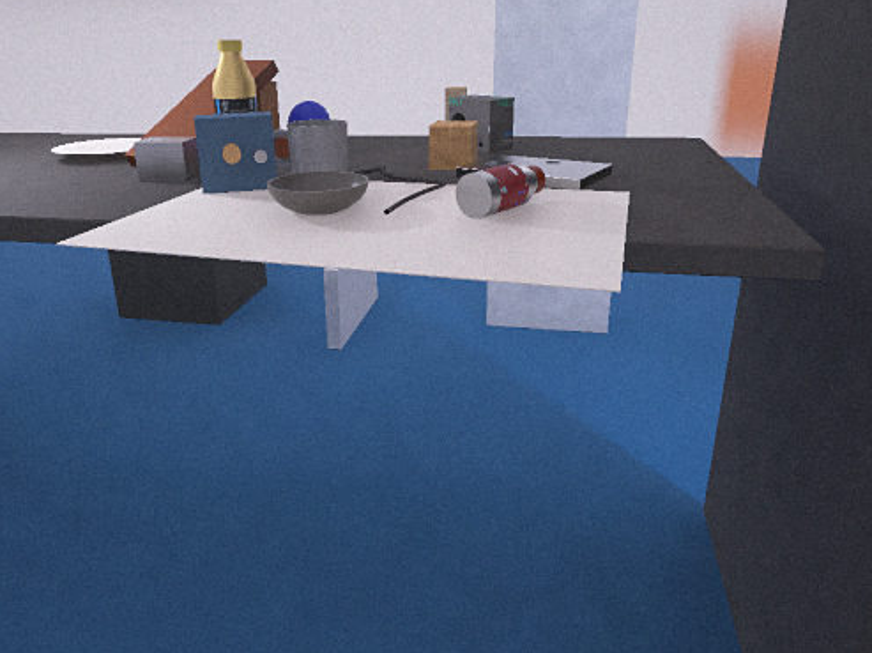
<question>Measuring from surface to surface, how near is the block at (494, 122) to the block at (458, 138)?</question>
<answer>7.4 centimetres</answer>
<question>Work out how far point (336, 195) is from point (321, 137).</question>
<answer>18.7 centimetres</answer>
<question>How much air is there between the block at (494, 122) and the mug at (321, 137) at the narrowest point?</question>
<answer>24.1 centimetres</answer>
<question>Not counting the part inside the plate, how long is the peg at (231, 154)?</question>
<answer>1.7 centimetres</answer>
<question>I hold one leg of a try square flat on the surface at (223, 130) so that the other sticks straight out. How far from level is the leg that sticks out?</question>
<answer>0°</answer>
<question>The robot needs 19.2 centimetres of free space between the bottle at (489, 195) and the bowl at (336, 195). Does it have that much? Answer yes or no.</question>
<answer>no</answer>
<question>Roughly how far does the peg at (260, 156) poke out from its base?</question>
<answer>1.2 centimetres</answer>
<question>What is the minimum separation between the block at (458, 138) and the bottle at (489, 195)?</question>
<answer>17.5 centimetres</answer>
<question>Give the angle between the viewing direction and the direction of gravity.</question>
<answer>67°</answer>
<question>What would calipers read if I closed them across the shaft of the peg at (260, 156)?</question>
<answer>1.5 centimetres</answer>
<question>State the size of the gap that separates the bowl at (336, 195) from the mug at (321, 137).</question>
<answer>8.3 centimetres</answer>
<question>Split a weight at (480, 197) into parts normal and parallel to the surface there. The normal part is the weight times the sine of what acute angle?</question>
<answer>0°</answer>
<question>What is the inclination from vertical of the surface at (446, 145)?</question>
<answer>0°</answer>
